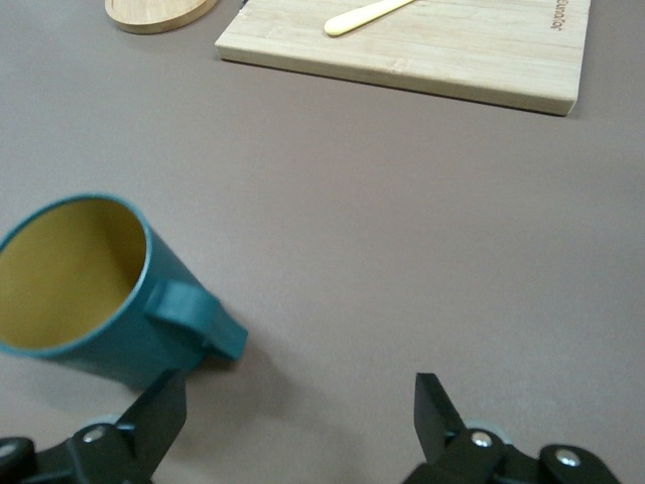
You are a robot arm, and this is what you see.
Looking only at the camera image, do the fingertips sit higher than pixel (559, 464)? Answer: Yes.
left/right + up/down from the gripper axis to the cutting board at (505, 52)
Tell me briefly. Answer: Move 164 mm to the right and 212 mm up.
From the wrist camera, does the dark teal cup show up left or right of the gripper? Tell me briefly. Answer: Left, I think.
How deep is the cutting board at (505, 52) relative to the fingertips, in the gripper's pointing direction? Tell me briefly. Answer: 186 mm or so.
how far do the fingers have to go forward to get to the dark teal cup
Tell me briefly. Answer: About 76 mm, forward only.
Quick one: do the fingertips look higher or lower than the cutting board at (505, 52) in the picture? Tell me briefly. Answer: The fingertips are lower in the picture.
